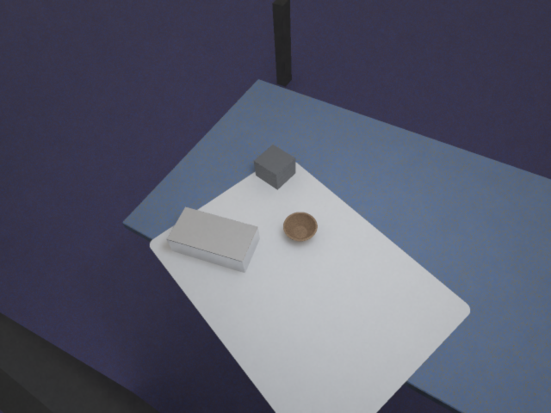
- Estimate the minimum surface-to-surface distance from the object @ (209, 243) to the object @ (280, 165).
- 15.5 centimeters
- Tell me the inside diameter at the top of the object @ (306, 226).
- 7.3 centimeters
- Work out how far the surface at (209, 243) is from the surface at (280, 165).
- 27.5 centimeters
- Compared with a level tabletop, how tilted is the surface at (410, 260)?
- 0 degrees
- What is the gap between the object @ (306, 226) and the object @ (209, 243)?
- 5.9 centimeters
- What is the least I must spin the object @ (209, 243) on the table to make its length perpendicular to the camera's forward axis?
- 19 degrees
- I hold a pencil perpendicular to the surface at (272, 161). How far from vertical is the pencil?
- 0 degrees
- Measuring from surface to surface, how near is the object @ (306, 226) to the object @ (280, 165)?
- 10.3 centimeters
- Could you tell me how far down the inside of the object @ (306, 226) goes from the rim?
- 2.7 centimeters
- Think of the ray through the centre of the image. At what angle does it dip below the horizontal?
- 54 degrees
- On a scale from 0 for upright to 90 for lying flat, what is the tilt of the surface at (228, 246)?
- 90 degrees
